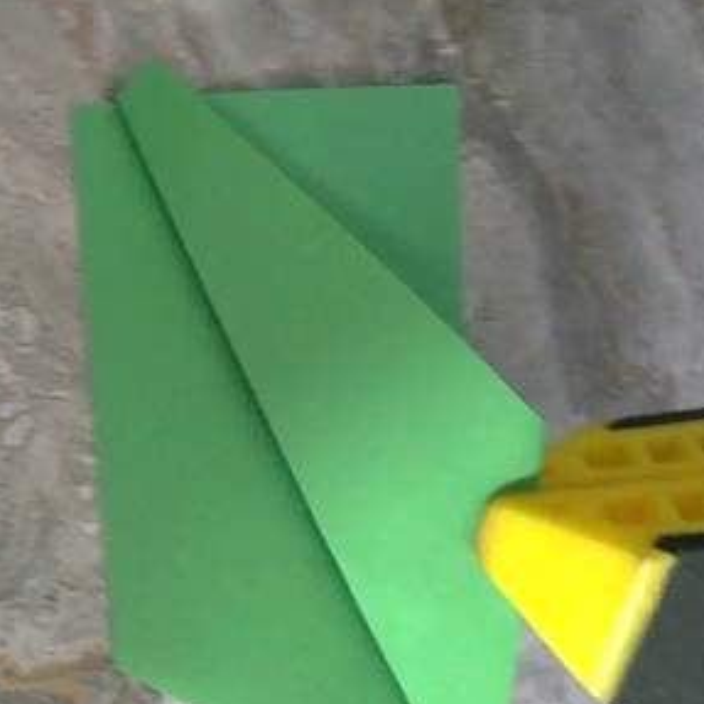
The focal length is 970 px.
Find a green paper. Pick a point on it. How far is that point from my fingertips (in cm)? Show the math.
Where the fingertips would meet: at (315, 687), depth ≈ 9.3 cm
Green paper: at (307, 440), depth ≈ 18.0 cm
Forward = object depth - fingertip depth = 18.0 - 9.3 = 8.7 cm
Right of the fingertips ≈ 0.0 cm
Down from the fingertips ≈ -1.4 cm
Distance = √(forward² + right² + down²) = √(8.7² + 0.0² + (-1.4)²) = 8.8 cm
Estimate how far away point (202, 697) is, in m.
0.188
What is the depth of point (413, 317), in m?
0.183
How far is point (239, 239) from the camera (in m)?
0.170
